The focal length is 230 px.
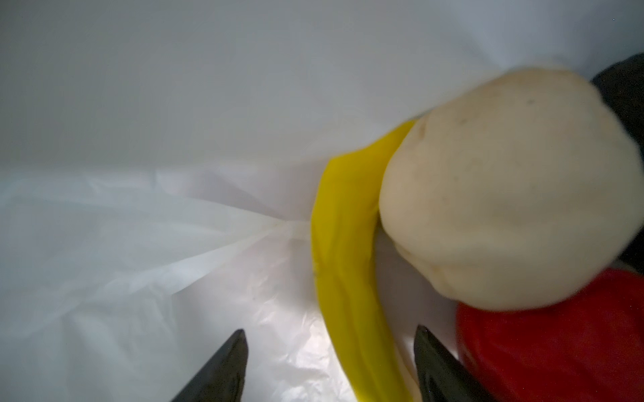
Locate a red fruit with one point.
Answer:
(557, 341)

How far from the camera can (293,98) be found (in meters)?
0.14

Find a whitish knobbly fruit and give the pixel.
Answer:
[505, 191]

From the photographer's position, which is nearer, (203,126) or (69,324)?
(203,126)

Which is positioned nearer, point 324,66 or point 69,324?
point 324,66

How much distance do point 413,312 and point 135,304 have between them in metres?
0.19

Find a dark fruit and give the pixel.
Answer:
[624,90]

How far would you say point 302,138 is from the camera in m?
0.14

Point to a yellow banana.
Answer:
(344, 244)

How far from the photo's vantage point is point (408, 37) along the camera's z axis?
0.12 m

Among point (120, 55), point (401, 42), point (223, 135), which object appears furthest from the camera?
point (120, 55)

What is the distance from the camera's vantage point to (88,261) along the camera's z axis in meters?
0.18

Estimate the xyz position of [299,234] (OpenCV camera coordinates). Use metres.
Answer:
(-0.016, 0.015, 0.137)

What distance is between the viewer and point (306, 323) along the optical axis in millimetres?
135

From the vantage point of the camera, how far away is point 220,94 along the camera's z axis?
15.2cm

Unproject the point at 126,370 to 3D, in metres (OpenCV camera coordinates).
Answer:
(-0.149, 0.112, 0.168)

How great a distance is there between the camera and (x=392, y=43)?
0.13 m

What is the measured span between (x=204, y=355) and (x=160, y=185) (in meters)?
0.12

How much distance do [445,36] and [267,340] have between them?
19.1 centimetres

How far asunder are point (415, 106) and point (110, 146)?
0.729ft

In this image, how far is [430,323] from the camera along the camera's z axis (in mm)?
117
